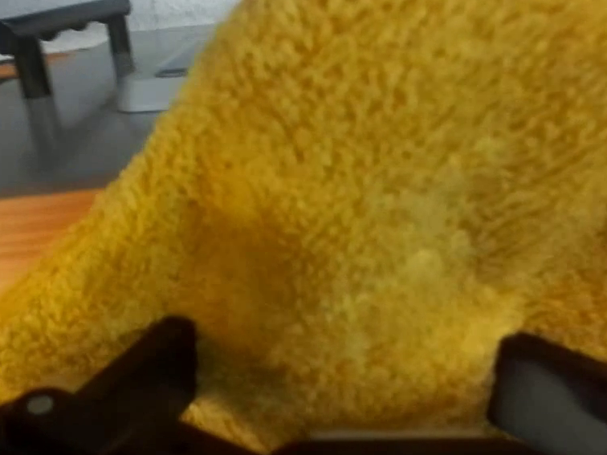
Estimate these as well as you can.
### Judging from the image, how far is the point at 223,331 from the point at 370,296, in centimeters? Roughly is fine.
I get 3 cm.

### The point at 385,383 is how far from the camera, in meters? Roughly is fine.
It's roughly 0.12 m from the lens.

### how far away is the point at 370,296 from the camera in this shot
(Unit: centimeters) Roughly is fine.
Somewhere near 12 cm.

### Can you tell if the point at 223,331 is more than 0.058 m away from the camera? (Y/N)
Y

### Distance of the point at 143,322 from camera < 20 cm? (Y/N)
Y

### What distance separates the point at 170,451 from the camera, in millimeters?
About 82 mm.

